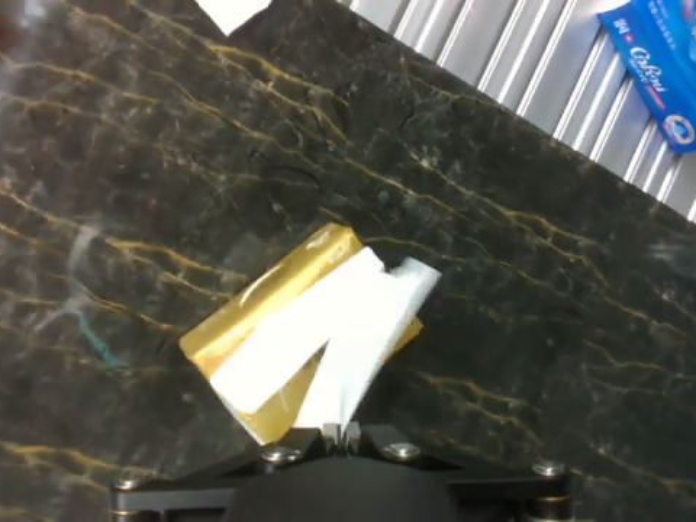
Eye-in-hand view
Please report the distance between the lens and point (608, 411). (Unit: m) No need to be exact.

0.56 m

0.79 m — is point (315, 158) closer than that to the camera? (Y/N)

Y

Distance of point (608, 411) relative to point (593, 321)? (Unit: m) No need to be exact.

0.08 m

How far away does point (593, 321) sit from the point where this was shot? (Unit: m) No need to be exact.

0.55 m

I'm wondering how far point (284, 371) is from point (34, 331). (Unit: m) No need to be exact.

0.17 m

